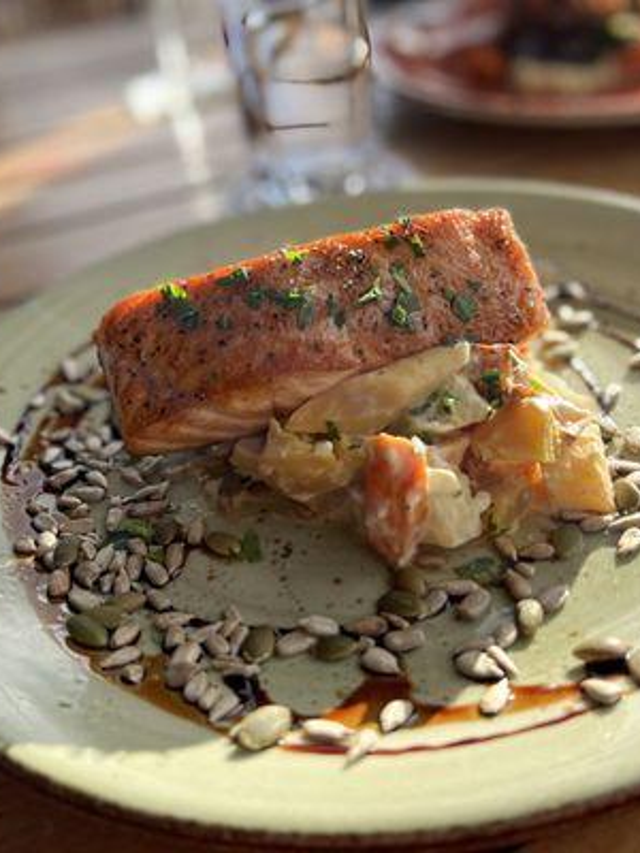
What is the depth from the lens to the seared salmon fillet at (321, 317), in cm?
28.7
